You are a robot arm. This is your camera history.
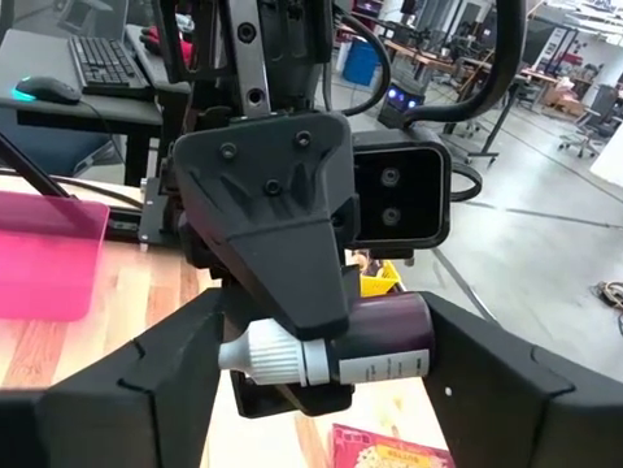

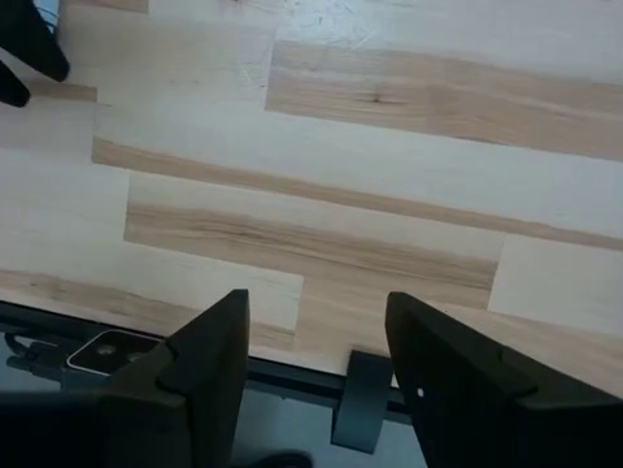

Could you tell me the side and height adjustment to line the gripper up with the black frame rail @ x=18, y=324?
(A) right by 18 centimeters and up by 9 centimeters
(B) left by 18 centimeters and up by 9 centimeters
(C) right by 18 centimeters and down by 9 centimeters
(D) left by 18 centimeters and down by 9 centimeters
D
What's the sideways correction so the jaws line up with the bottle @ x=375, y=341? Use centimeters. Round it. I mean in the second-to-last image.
Right by 1 centimeter
